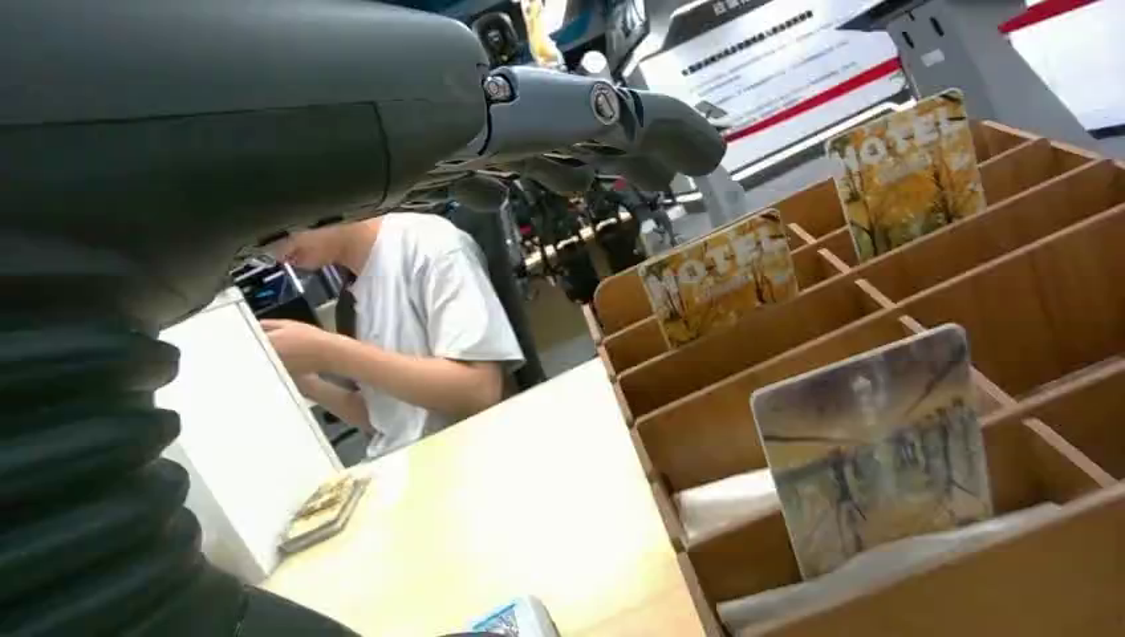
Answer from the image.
Would the card at (869, 427) go between two walls 100 millimeters apart?
Answer:
Yes
